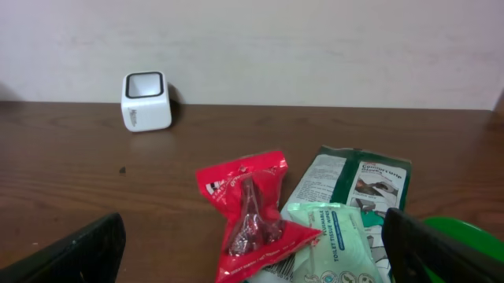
Prompt: What's the distance between the gripper's fingertips and the pale green wipes pack (m)? No need to be exact. Just the number.
Response: 0.16

Prompt: What's the distance between the gripper's fingertips and the red snack packet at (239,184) (m)? No need to be exact. Just the number.
Response: 0.18

Prompt: What's the distance between the gripper's fingertips and the white barcode scanner (m)? No need to be exact. Just the number.
Response: 0.44

